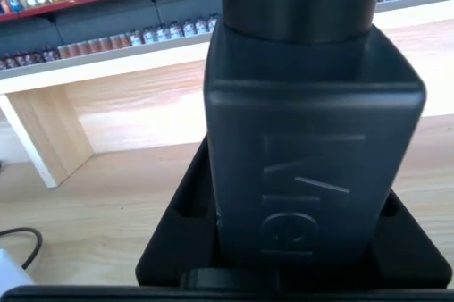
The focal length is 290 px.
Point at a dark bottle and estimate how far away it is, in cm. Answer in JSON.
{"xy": [315, 88], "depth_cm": 4.8}
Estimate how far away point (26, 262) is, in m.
0.302
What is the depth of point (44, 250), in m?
0.329
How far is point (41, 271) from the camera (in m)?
0.301
